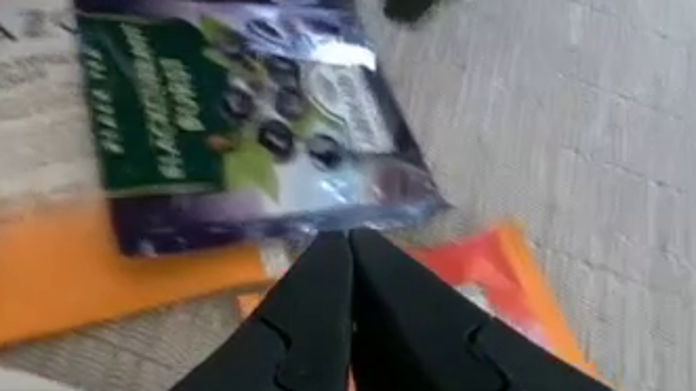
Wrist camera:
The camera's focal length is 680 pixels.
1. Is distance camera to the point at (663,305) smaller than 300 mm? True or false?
True
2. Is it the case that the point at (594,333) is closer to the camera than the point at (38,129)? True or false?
False
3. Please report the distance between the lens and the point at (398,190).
155 mm
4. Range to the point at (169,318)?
128 mm
